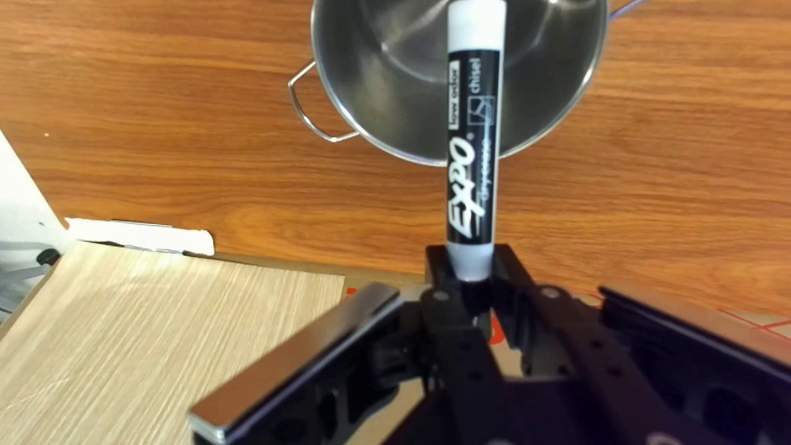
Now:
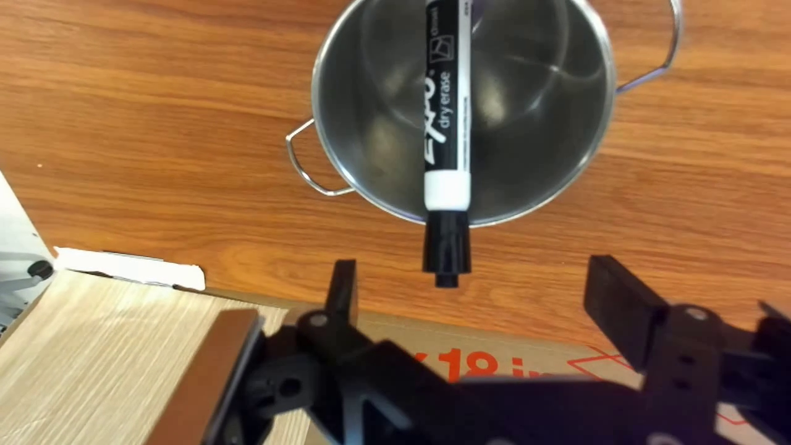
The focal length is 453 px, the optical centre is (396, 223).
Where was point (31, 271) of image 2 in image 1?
[40, 259]
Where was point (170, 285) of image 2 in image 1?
[180, 252]
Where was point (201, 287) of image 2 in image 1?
[211, 252]
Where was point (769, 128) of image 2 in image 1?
[764, 61]
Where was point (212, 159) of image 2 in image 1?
[216, 119]
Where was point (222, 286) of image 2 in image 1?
[231, 250]
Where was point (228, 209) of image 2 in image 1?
[233, 171]
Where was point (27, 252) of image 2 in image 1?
[35, 241]
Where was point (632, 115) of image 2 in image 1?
[628, 53]
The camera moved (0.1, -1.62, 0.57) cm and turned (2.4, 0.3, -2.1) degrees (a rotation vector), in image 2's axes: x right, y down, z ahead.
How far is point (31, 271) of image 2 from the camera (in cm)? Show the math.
Same point in image 1: (40, 259)
Lens distortion: small
With the camera's turn undone = (40, 259) rotated by (-2.4, -0.3, 2.1) degrees = (33, 265)
Shift in y = 265 - 271 = -6 px, too small to triangulate
Depth by eye ≈ 168.1 cm
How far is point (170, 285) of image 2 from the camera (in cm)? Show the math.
Same point in image 1: (180, 252)
Lens distortion: small
With the camera's turn undone = (180, 252) rotated by (-2.4, -0.3, 2.1) degrees = (175, 263)
Shift in y = 263 - 285 = -22 px
Pixels from centre = 263 - 223 = 40 px
Depth = (focal length · move down - pixels from centre · move ahead) / shift = (453 · (-1.62) - 40 · 0.57) / (-22) = (-733.86 - 22.8) / (-22) = -756.66 / (-22) = 34.4 cm
